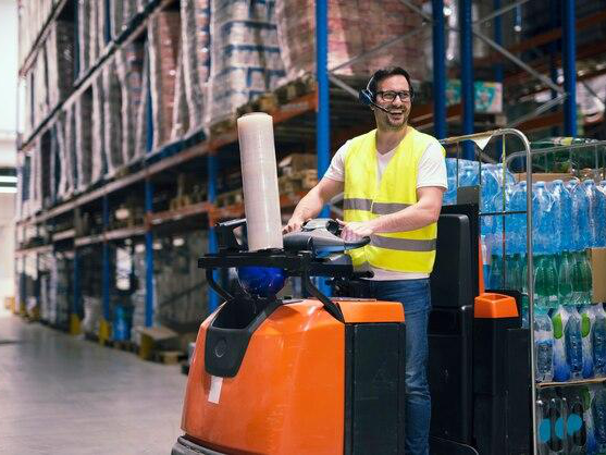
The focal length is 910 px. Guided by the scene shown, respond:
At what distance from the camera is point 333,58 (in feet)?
20.7

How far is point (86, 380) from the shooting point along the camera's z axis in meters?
8.59

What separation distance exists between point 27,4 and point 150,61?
39.7 ft

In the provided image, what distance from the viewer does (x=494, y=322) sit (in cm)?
312

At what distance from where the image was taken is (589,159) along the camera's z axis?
14.4 feet

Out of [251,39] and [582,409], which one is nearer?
[582,409]

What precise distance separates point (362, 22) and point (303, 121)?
1225mm

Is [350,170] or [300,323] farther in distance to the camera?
[350,170]

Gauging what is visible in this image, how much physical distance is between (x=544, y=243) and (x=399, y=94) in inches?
45.0

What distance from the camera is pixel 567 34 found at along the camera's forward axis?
7.05 metres

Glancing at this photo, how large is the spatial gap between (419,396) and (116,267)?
11432 mm

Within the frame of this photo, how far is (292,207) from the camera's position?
6.91 m

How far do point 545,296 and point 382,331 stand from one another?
122 centimetres

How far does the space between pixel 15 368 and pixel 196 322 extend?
78.0 inches

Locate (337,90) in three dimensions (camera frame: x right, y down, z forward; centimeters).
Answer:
(25, -100, 662)

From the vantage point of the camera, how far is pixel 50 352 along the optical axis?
11.8 m

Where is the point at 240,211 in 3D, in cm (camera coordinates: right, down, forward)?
(-52, -13, 756)

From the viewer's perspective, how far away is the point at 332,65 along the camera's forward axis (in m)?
6.31

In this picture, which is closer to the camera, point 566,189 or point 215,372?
point 215,372

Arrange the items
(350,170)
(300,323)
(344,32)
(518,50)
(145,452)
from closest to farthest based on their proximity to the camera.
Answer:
(300,323) < (350,170) < (145,452) < (344,32) < (518,50)

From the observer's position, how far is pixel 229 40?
7.25 meters

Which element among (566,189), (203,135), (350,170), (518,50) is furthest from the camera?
(518,50)

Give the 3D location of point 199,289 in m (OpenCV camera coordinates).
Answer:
(-1.17, 0.70, 10.31)
